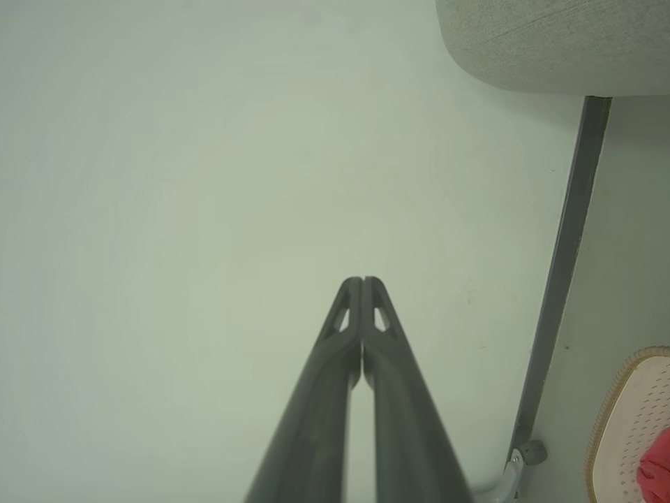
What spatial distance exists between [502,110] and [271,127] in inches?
13.67

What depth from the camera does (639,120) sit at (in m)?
0.46

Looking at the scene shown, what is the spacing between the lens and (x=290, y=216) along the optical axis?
1.834ft

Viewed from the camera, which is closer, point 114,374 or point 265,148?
point 265,148

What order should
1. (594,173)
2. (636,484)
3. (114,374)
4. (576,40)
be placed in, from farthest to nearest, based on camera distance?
(114,374)
(594,173)
(636,484)
(576,40)

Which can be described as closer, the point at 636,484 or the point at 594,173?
the point at 636,484

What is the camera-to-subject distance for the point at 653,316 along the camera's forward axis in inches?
17.71

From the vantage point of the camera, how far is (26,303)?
57.4 cm

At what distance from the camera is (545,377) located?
0.73 m

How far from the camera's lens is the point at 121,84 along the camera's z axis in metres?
0.47

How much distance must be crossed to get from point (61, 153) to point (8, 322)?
306mm

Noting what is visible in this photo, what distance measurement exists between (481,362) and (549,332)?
0.16m

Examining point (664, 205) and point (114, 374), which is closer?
point (664, 205)

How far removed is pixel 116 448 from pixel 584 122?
107.0 centimetres

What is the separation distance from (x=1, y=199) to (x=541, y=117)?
2.621 feet

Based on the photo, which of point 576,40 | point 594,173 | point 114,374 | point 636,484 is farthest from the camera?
point 114,374

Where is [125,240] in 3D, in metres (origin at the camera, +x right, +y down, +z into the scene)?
(-0.313, -0.015, 0.552)

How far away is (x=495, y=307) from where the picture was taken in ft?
2.14

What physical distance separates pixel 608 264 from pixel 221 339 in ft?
2.29

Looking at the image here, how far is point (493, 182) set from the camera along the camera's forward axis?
556mm

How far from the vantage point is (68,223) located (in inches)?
21.05

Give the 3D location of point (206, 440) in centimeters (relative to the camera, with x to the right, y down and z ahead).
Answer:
(-27.2, 40.0, 72.6)

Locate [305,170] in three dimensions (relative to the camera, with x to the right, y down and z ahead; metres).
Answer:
(-0.043, -0.122, 0.533)
